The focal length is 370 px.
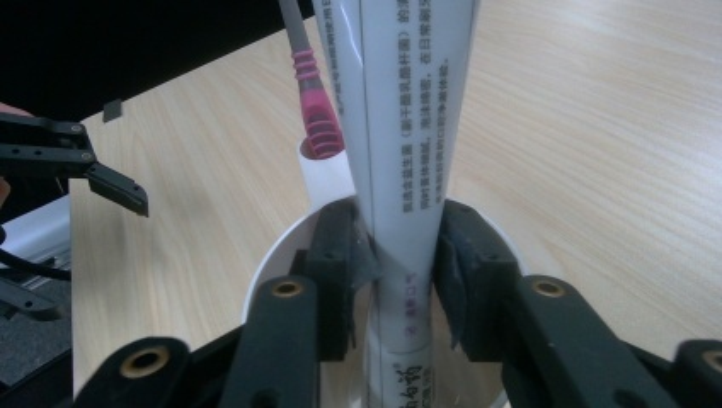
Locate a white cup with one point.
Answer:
[263,272]

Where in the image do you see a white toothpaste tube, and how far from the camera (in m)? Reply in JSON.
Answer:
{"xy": [409, 128], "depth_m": 0.064}

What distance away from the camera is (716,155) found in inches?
8.77

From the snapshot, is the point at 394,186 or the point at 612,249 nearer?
the point at 394,186

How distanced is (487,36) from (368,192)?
36.6cm

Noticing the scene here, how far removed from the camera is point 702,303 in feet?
0.558

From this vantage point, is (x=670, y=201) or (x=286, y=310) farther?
(x=670, y=201)

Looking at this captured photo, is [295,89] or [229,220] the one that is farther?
[295,89]

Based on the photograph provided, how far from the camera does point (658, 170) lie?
0.224 metres

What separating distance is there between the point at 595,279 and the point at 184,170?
0.310 m

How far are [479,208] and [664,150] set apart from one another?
0.124 m

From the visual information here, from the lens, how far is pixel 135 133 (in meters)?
0.379

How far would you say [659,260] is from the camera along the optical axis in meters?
0.187

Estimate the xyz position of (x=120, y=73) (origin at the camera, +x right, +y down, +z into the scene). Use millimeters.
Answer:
(-341, -185, 521)

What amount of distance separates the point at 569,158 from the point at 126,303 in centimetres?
30.4

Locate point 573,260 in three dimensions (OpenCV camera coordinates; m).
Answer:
(0.113, 0.031, 0.196)

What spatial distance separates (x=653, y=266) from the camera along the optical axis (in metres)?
0.186

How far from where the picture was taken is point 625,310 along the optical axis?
17.4 cm

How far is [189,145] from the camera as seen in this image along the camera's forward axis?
345 mm
